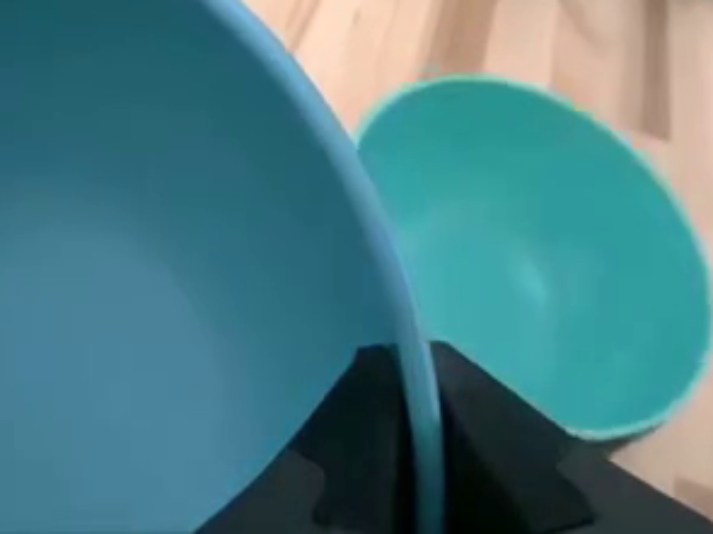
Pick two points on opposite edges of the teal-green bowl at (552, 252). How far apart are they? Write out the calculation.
Physical span ≈ 14.7 cm
Opposite edges: (366, 126), (704, 360)
Span in pixels = √((704 − 366)² + (360 − 126)²) = 411 px
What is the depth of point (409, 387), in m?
0.088
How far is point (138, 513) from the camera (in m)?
0.141
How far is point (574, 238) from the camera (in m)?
0.330
